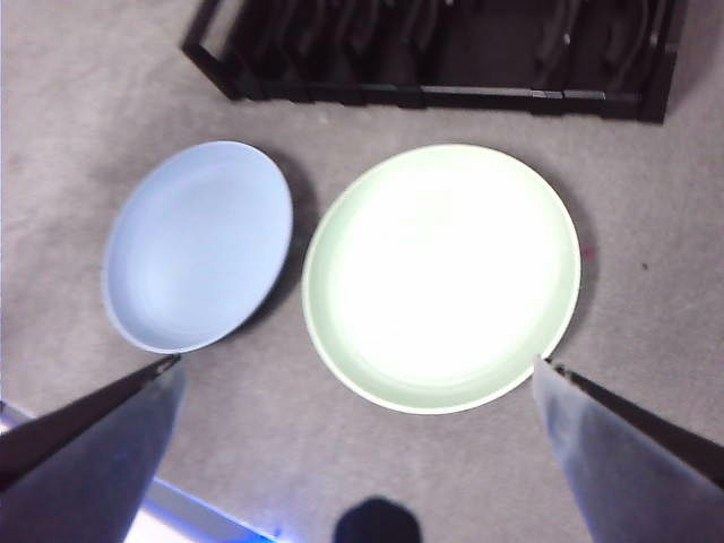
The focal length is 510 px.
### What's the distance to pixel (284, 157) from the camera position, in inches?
around 18.9in

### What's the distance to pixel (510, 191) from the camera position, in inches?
around 14.8in

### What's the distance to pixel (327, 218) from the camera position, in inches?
around 16.3in

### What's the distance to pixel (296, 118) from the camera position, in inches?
around 19.3in

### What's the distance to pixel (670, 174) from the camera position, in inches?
around 13.7in

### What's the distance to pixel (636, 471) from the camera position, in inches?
around 3.5in

